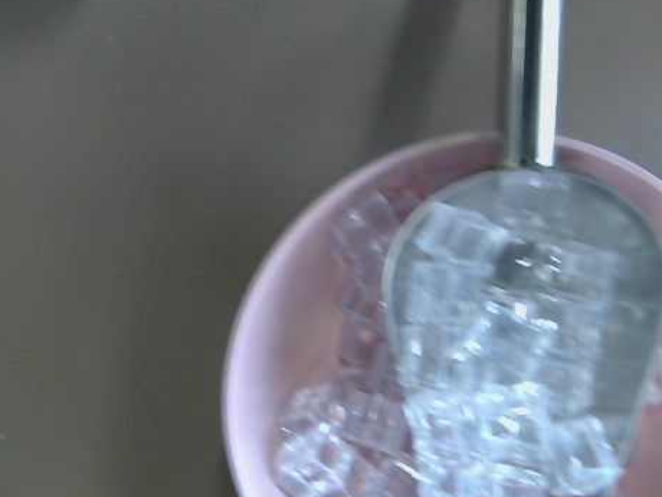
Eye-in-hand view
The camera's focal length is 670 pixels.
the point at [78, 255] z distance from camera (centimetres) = 34.5
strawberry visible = no
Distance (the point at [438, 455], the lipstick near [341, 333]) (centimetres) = no lipstick in this image
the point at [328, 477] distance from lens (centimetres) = 27.7
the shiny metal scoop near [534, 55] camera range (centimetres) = 21.0
